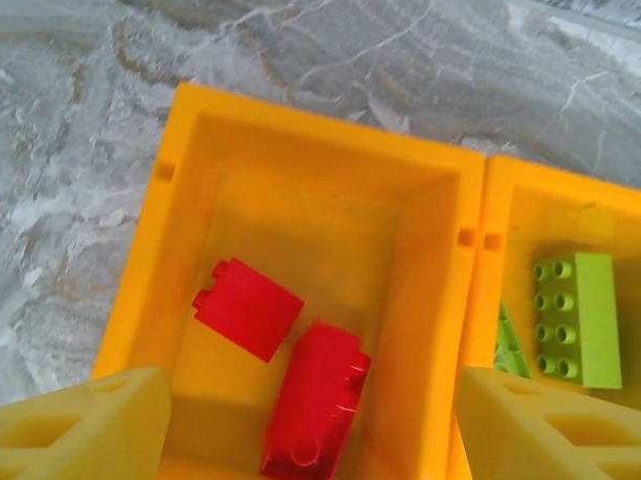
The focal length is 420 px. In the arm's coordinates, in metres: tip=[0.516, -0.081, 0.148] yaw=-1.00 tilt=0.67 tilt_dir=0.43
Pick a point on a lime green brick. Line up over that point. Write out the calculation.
Lime green brick: at (575, 330)
Spot straight below the gripper: (288, 357)
Offset right in the image ~ 0.137 m
Offset up in the image ~ 0.012 m
Image right, in the arm's axes = (cos(yaw), sin(yaw)) = (cos(-1.00), sin(-1.00)) = (0.540, -0.841)
Image up, in the arm's axes = (-sin(yaw), cos(yaw)) = (0.841, 0.540)
Move = offset right * image right + offset up * image up = 0.137 * (0.540, -0.841) + 0.012 * (0.841, 0.540) = (0.084, -0.109) m
New position = tip + move = (0.516, -0.081) + (0.084, -0.109) = (0.600, -0.190) m
Distance to move = sqrt(0.084**2 + (-0.109)**2) = 0.138 m
Lined up before moving (within 0.02 m)? 0.138 >= 0.02, so no
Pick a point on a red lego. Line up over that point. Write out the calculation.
Red lego: at (245, 307)
Spot straight below the gripper: (288, 357)
Offset right in the image ~ -0.020 m
Offset up in the image ~ 0.022 m
Image right, in the arm's axes = (cos(yaw), sin(yaw)) = (cos(-1.00), sin(-1.00)) = (0.540, -0.841)
Image up, in the arm's axes = (-sin(yaw), cos(yaw)) = (0.841, 0.540)
Move = offset right * image right + offset up * image up = -0.020 * (0.540, -0.841) + 0.022 * (0.841, 0.540) = (0.008, 0.029) m
New position = tip + move = (0.516, -0.081) + (0.008, 0.029) = (0.524, -0.052) m
Distance to move = sqrt(0.008**2 + 0.029**2) = 0.030 m
Lined up before moving (within 0.02 m)? 0.030 >= 0.02, so no
